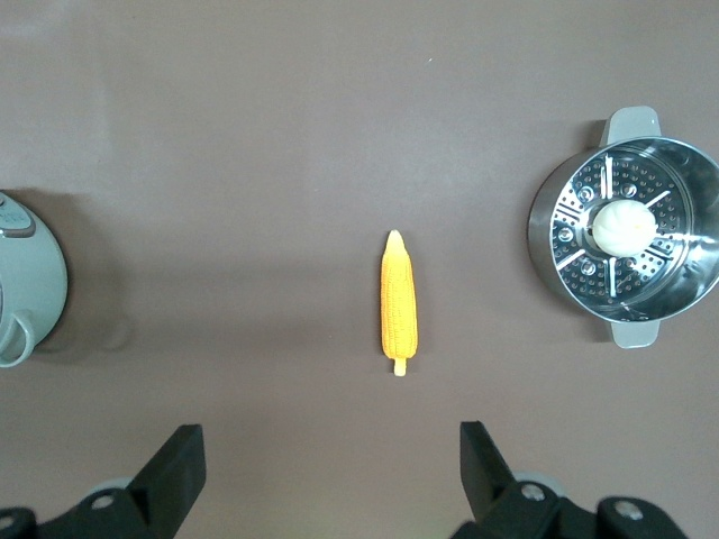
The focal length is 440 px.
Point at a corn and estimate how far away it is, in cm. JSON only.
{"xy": [399, 302], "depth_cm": 60.6}
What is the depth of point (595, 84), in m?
0.596
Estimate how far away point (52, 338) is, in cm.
66.1
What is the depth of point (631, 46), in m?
0.588
